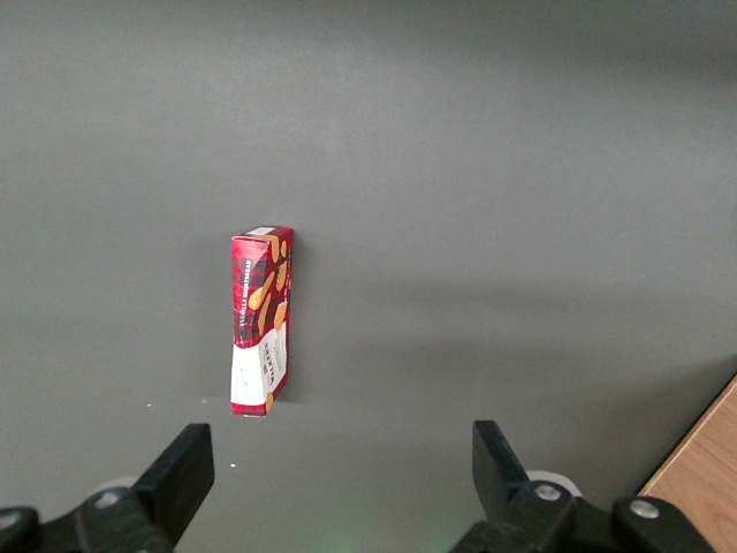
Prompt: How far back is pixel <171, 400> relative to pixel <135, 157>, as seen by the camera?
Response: Along the optical axis, pixel <171, 400> is offset behind pixel <135, 157> by 0.077 m.

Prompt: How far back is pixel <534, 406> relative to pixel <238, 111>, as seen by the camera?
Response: Along the optical axis, pixel <534, 406> is offset behind pixel <238, 111> by 0.094 m.

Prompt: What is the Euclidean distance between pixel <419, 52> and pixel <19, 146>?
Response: The vector from pixel <419, 52> to pixel <19, 146> has a length of 0.465 m.

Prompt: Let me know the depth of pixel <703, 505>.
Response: Pixel <703, 505> sits 0.552 m from the camera.

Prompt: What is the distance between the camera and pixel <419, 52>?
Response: Pixel <419, 52> appears at a camera distance of 0.478 m.

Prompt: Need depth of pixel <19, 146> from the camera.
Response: Pixel <19, 146> is at a depth of 0.508 m.

